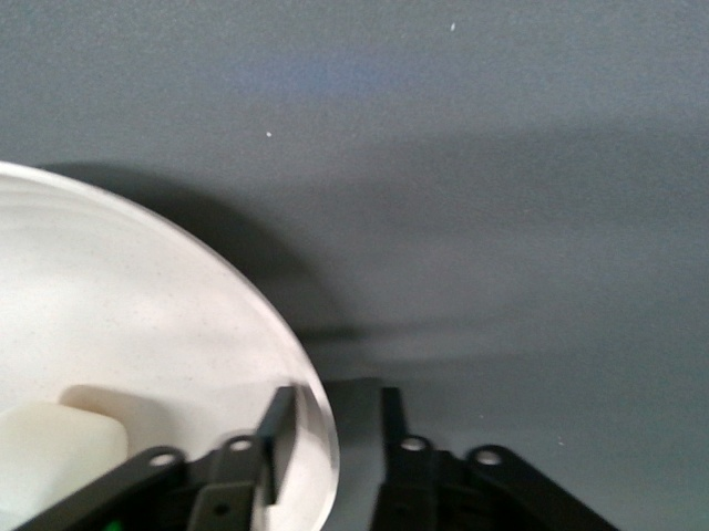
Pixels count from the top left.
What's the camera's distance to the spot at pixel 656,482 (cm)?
19
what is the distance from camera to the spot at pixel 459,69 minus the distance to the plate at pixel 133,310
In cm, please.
-3
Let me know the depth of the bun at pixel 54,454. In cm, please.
15
